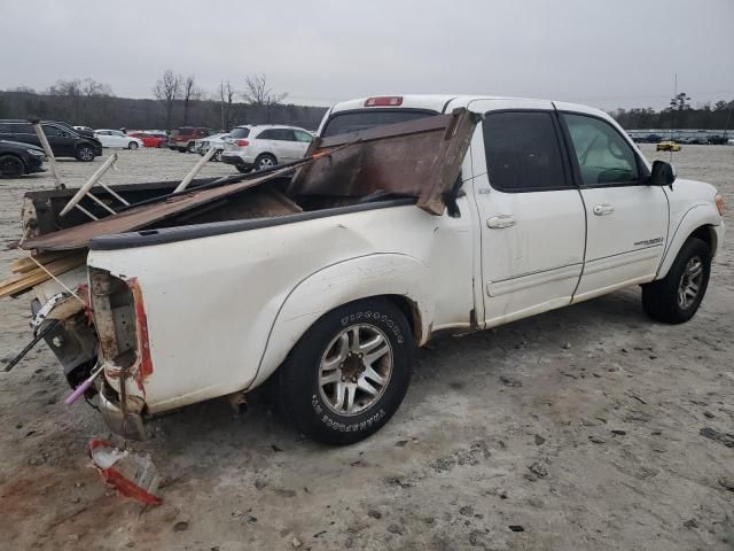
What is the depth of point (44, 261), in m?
2.96
